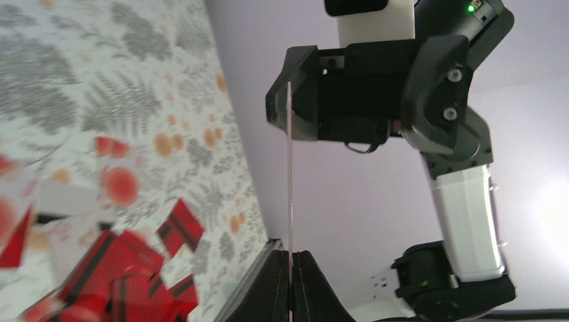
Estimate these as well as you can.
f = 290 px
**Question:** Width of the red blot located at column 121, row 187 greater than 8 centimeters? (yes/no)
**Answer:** no

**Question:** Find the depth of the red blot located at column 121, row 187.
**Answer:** 38.1 centimeters

